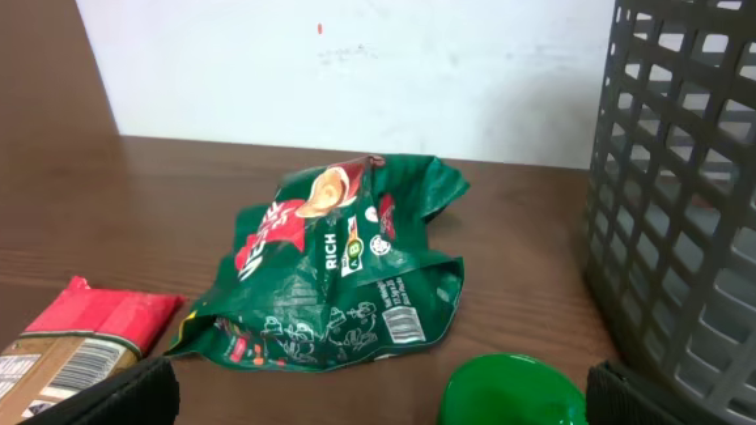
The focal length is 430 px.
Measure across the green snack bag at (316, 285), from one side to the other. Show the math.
Actual span ≈ 16.0 cm
Edge pixels: (314, 372), (319, 168)
Span in pixels = sqrt((319 - 314)^2 + (372 - 168)^2) = 204 px
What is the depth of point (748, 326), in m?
0.193
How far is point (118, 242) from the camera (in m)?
0.437
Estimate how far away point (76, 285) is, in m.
0.337
